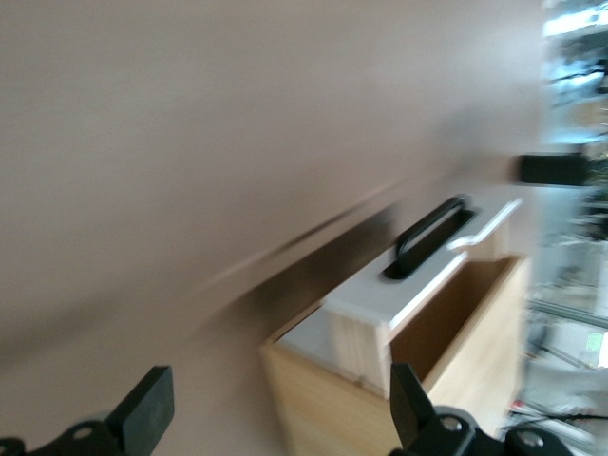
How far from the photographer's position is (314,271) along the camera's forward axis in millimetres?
512

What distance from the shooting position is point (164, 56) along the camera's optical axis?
326 mm

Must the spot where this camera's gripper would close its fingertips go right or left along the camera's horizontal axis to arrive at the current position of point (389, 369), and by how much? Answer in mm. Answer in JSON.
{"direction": "right", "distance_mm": 92}

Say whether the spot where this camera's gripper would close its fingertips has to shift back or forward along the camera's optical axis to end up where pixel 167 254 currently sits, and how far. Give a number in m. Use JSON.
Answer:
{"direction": "forward", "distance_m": 0.191}

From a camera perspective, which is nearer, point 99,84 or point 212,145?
point 99,84

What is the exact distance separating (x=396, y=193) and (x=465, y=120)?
295 millimetres

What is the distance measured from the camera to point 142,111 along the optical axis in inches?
12.59

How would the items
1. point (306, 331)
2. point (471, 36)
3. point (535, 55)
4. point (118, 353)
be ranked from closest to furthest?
point (118, 353) → point (306, 331) → point (471, 36) → point (535, 55)

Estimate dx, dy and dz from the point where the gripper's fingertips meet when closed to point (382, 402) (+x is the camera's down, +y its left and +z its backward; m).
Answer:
(0.101, -0.083, -0.187)

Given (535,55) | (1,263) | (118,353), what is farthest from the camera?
(535,55)

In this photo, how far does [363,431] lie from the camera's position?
384 mm

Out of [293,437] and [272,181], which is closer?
[272,181]

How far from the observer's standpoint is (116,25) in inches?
11.63

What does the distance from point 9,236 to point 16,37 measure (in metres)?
0.139

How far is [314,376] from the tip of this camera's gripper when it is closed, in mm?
268

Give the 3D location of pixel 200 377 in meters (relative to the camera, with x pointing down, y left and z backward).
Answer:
(0.160, 0.117, -0.404)

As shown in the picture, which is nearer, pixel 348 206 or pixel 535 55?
pixel 348 206

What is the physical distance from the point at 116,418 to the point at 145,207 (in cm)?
24.9

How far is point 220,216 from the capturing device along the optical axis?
0.392 metres

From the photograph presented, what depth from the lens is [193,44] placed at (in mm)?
343

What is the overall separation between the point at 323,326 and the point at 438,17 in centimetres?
56.7

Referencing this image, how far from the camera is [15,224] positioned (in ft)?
0.881

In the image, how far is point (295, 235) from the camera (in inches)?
18.66

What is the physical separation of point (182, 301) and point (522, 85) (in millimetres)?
1073

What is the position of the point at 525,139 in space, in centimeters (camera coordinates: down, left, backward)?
(-27.8, -65.5, -109.4)

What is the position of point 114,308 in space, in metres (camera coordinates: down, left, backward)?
(0.068, 0.172, -0.327)

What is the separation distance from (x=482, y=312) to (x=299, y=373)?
0.230 meters
